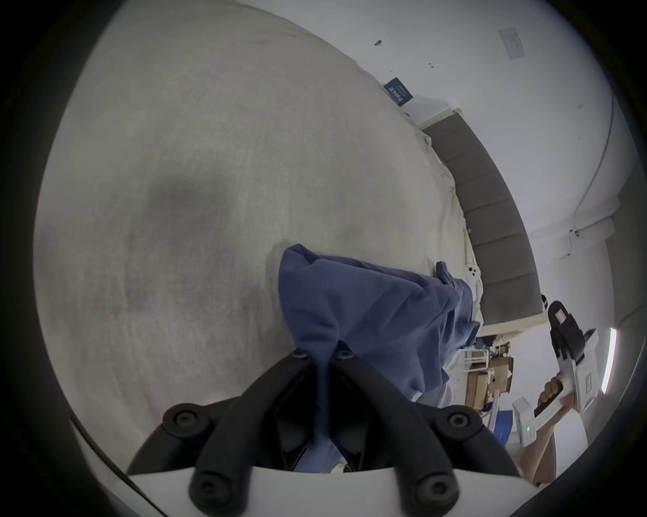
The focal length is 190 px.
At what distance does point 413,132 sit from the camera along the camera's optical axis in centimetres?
60.0

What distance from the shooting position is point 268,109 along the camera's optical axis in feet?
0.421

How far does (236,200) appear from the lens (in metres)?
0.099

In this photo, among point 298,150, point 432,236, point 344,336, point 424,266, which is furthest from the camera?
point 432,236

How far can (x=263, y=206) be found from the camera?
111 millimetres

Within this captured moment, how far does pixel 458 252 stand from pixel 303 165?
0.571 meters

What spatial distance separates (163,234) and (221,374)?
7.5cm

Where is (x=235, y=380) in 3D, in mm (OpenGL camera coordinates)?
(-47, -64, -81)

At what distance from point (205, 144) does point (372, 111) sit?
0.380 m

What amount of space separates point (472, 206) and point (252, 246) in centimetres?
91.3

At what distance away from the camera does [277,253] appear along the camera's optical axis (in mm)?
112

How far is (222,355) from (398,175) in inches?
13.35

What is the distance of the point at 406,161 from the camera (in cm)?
36.2

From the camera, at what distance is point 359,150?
0.218 meters

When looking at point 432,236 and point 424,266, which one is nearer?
point 424,266

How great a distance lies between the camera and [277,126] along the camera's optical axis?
0.434 feet

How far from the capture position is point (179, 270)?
7.3cm

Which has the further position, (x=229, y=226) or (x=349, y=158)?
(x=349, y=158)

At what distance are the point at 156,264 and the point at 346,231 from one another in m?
0.138

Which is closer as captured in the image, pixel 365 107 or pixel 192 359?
pixel 192 359

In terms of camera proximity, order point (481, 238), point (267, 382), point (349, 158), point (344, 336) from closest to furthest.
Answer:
point (267, 382) → point (344, 336) → point (349, 158) → point (481, 238)

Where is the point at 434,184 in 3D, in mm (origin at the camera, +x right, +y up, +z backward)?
(339, 231, -496)

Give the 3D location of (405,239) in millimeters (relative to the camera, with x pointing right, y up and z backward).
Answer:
(113, 27, -247)
